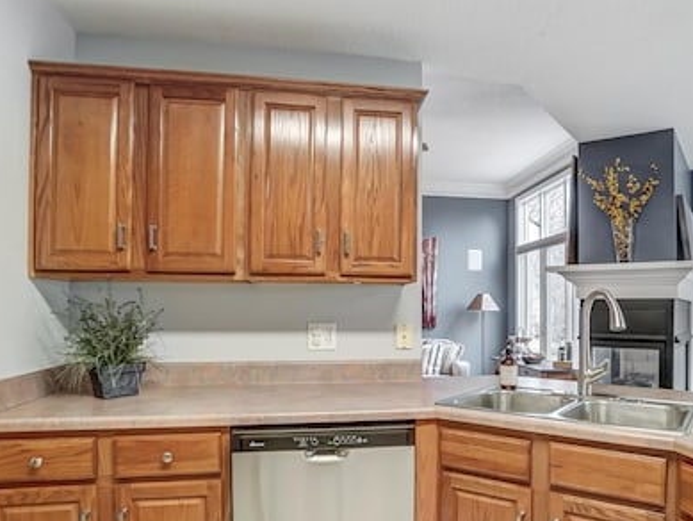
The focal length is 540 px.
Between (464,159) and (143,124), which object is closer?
(143,124)

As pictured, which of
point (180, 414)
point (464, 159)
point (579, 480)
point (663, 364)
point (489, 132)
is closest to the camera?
point (579, 480)

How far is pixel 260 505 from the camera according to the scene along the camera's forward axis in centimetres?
181

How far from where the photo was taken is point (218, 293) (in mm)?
2566

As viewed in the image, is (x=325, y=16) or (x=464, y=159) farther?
(x=464, y=159)

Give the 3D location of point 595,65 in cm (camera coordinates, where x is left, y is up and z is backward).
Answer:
(-120, 93, -252)

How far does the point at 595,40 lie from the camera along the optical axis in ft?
7.54

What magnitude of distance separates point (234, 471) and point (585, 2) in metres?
2.13

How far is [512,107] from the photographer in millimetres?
3709

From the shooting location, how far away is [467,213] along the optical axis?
646 centimetres

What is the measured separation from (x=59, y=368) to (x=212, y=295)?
0.66 m

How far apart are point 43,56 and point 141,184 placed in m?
0.61

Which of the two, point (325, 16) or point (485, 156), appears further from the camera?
point (485, 156)

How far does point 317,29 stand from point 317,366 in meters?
1.47

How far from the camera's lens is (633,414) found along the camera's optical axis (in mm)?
1906

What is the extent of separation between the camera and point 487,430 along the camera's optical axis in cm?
175

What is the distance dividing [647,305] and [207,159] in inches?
106

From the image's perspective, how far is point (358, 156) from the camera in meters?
2.33

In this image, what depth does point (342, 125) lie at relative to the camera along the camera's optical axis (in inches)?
92.3

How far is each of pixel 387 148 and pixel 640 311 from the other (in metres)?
2.05

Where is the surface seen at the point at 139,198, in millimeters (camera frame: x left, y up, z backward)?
(792, 231, -2277)

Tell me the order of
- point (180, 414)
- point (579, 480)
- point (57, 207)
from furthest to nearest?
1. point (57, 207)
2. point (180, 414)
3. point (579, 480)

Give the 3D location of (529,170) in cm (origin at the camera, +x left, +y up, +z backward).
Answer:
(-192, 93, -546)
